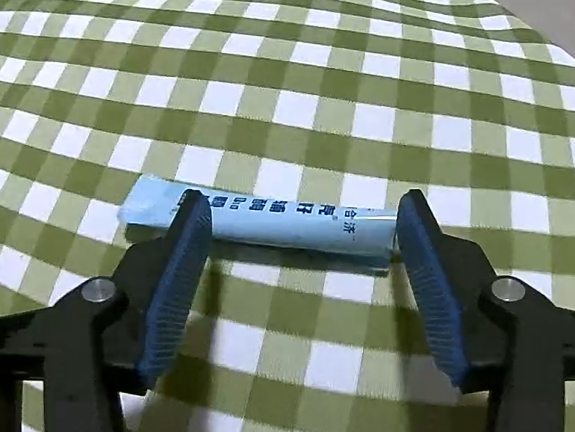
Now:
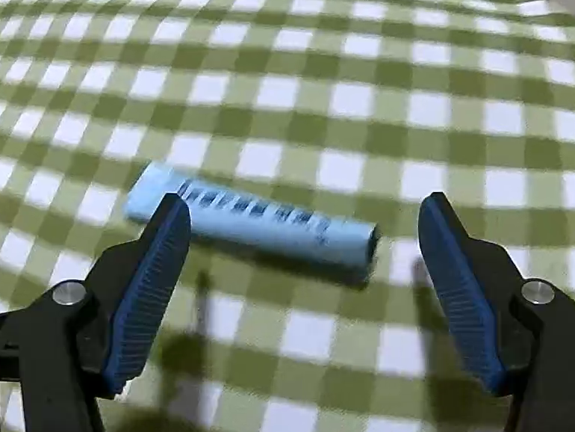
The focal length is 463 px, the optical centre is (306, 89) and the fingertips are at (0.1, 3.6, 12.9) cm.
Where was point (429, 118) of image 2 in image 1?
[377, 130]
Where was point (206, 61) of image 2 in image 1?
[154, 61]
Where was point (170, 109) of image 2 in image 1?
[117, 106]
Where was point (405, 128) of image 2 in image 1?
[351, 139]
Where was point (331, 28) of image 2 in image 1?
[282, 35]
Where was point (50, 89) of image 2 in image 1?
[5, 85]
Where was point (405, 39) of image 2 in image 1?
[357, 49]
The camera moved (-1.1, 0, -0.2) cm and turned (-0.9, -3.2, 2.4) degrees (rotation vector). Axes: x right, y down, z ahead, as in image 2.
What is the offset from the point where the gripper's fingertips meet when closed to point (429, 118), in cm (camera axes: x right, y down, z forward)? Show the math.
Match in image 1: (377, 130)
Lens distortion: too large to triangulate
Estimated depth ≈ 16.4 cm
Right of the camera ≈ 4.5 cm
Down from the camera ≈ 1.1 cm
Offset = (right, down, depth) − fingertips = (4.5, 1.1, 16.4) − (0.1, 3.6, 12.9) = (4.4, -2.5, 3.5) cm
Between the fingers? no
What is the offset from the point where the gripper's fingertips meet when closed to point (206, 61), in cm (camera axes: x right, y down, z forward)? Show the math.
Match in image 1: (154, 61)
Lens distortion: too large to triangulate
Estimated depth ≈ 19.6 cm
Right of the camera = (x − centre x) × depth / focal length = (206 − 306) × 19.6 / 463 = -4.2 cm
Down from the camera = (y − centre y) × depth / focal length = (61 − 89) × 19.6 / 463 = -1.2 cm
Offset = (right, down, depth) − fingertips = (-4.2, -1.2, 19.6) − (0.1, 3.6, 12.9) = (-4.3, -4.8, 6.7) cm
Between the fingers? no
